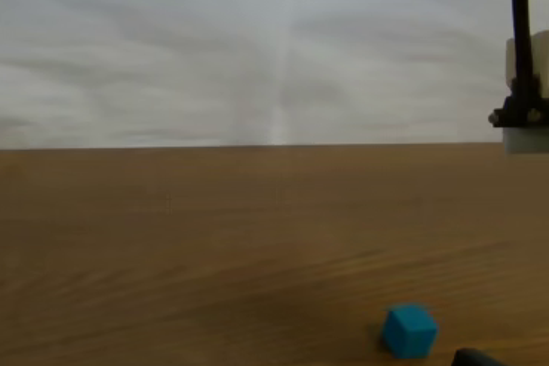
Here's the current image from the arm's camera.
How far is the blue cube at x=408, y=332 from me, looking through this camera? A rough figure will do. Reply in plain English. From the viewpoint of this photo, the blue cube at x=408, y=332 is 0.34 meters away.
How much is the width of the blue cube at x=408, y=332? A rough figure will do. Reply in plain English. The blue cube at x=408, y=332 measures 0.04 meters across.
